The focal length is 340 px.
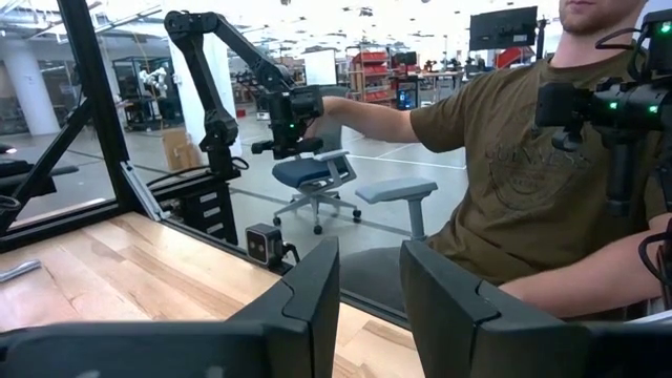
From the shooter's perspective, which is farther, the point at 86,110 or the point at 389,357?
the point at 86,110

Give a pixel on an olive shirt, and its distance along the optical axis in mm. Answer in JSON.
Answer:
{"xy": [524, 167], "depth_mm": 529}

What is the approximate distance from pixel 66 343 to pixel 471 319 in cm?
5.8

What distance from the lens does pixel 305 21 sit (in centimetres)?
419.3

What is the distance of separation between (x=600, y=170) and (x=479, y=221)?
19.2cm

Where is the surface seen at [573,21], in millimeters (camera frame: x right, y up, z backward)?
(332, 242, -475)

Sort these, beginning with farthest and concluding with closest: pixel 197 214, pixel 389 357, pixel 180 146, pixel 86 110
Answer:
pixel 180 146 → pixel 197 214 → pixel 86 110 → pixel 389 357

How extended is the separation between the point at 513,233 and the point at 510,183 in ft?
0.267

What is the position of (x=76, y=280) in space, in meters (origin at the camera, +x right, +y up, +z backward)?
(-0.379, -0.128, -0.485)

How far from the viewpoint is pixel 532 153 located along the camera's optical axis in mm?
523

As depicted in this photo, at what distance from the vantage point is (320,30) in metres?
4.245

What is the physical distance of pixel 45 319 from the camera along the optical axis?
1.328ft

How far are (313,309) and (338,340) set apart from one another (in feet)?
0.998

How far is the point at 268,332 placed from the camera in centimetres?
3.7

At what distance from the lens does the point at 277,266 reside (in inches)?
18.72

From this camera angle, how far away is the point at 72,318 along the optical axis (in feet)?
1.322

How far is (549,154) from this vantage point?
19.72 inches

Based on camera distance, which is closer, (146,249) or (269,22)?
(146,249)
